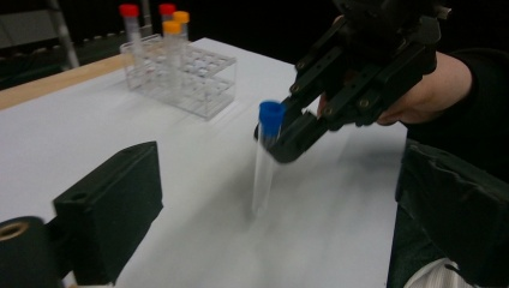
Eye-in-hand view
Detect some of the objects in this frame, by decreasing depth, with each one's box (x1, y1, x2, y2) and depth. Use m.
- red-capped test tube: [119, 4, 140, 42]; 0.354 m
- clear plastic tube rack: [120, 35, 236, 120]; 0.345 m

